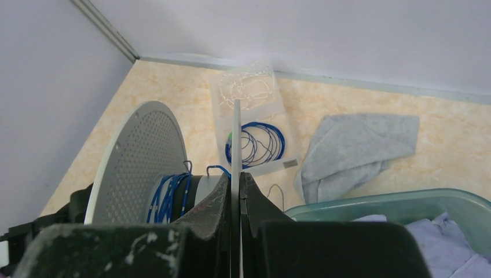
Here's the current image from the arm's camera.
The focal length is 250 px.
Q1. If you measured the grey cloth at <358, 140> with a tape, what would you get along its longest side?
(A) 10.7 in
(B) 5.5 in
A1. (A)

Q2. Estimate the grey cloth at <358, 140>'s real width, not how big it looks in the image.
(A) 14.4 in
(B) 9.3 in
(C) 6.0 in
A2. (C)

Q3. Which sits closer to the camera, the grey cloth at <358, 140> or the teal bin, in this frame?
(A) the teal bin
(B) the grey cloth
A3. (A)

